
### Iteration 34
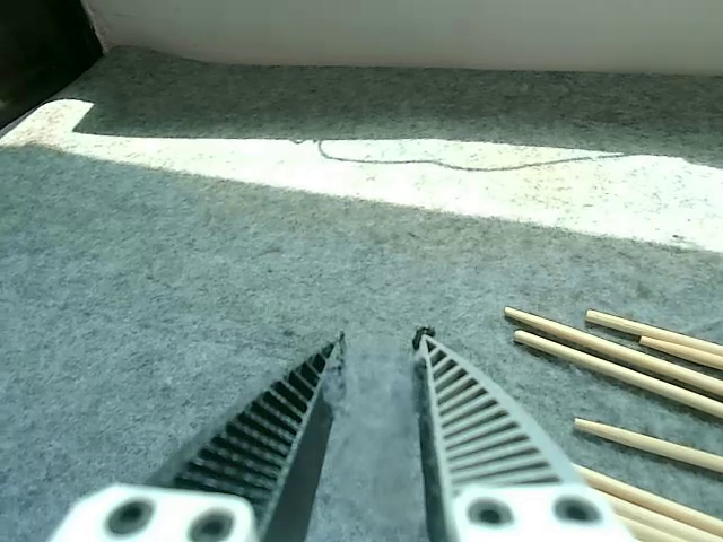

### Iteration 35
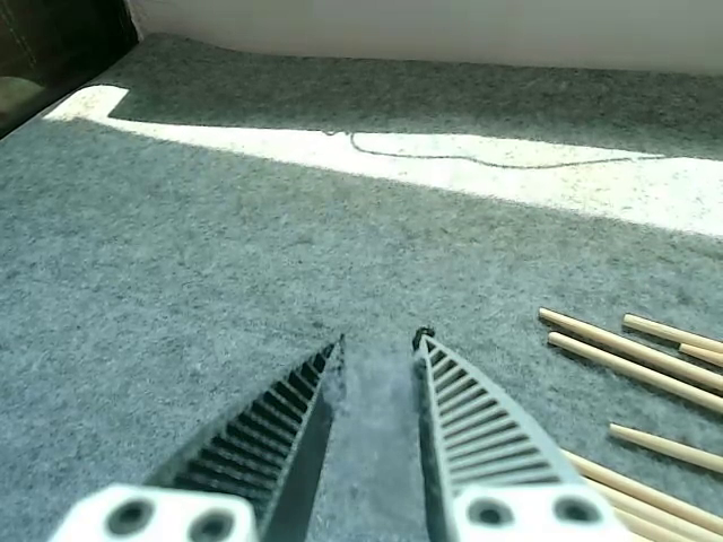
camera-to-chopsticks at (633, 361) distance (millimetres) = 223
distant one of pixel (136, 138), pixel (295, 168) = pixel (136, 138)
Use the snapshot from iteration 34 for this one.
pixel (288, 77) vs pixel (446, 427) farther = pixel (288, 77)
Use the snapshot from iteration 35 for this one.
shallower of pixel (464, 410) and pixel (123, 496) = pixel (123, 496)
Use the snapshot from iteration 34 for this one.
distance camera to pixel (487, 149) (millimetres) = 350
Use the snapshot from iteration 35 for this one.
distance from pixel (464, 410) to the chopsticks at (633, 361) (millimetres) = 152
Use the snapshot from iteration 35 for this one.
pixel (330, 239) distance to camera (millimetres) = 304
